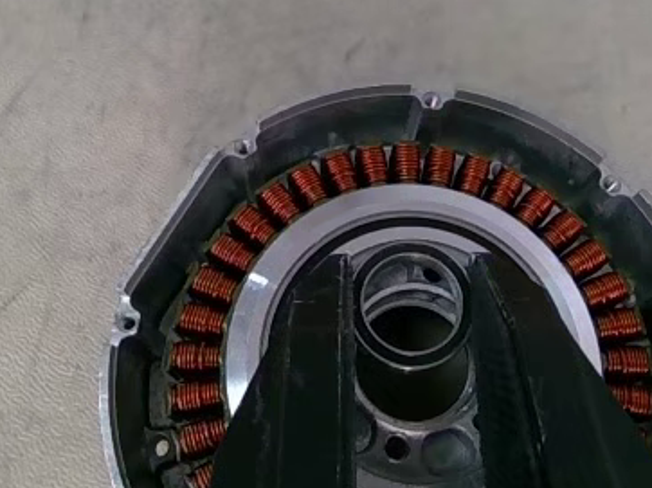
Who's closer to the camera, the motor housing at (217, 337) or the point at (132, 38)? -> The motor housing at (217, 337) sits closer.
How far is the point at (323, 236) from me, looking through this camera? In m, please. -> About 0.119 m from the camera.
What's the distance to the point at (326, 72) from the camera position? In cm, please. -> Depth: 15.8 cm.
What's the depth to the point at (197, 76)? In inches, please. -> The depth is 6.2 in.
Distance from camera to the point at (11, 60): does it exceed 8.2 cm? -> Yes.
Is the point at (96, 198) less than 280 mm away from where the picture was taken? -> Yes.
